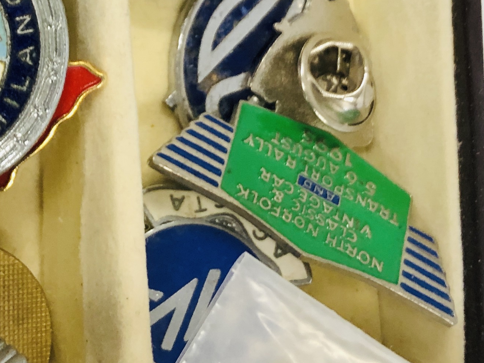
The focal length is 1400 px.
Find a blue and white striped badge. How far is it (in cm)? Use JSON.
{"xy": [312, 199], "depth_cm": 14.7}
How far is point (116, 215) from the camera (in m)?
0.13
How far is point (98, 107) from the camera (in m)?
0.13
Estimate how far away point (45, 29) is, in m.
0.14
